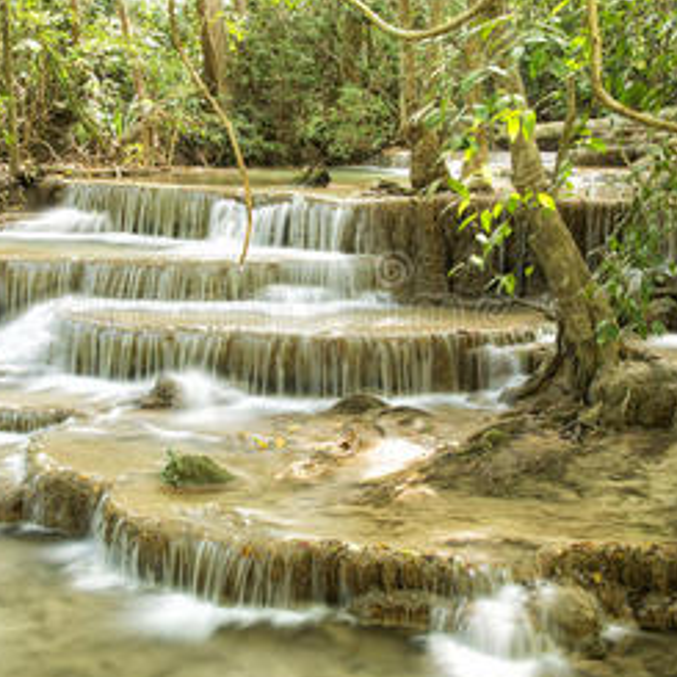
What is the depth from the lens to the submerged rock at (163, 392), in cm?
803.9
